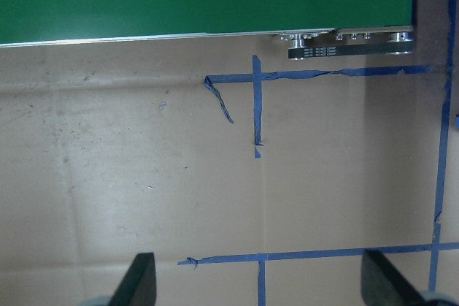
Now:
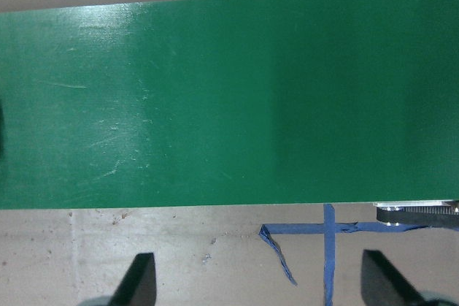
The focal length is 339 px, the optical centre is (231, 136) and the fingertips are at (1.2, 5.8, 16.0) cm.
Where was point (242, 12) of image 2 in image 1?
out of view
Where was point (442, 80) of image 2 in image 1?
out of view
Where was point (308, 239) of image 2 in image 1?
[241, 86]
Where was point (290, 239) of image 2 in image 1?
[227, 87]
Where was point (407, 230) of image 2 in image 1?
[314, 76]
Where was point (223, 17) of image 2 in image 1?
out of view
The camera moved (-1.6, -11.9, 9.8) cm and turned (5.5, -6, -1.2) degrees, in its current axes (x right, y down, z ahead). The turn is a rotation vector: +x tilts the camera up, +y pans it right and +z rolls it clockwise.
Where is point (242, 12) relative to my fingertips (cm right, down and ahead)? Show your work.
In image 1: out of view, so can't triangulate
Estimated depth: about 24.0 cm
Right of the camera = (x - centre x) * depth / focal length = (242 - 231) * 24.0 / 339 = 0.8 cm
Down from the camera = (y - centre y) * depth / focal length = (12 - 136) * 24.0 / 339 = -8.8 cm
From the fingertips = (right, down, depth) - fingertips = (0.8, -8.8, 24.0) - (1.2, 5.8, 16.0) = (-0.4, -14.6, 8.0) cm
Between the fingers? no
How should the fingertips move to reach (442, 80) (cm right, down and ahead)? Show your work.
In image 1: out of view, so can't triangulate
Estimated depth: about 23.5 cm
Right of the camera = (x - centre x) * depth / focal length = (442 - 231) * 23.5 / 339 = 14.6 cm
Down from the camera = (y - centre y) * depth / focal length = (80 - 136) * 23.5 / 339 = -3.9 cm
From the fingertips = (right, down, depth) - fingertips = (14.6, -3.9, 23.5) - (1.2, 5.8, 16.0) = (13.4, -9.7, 7.5) cm
Between the fingers? no
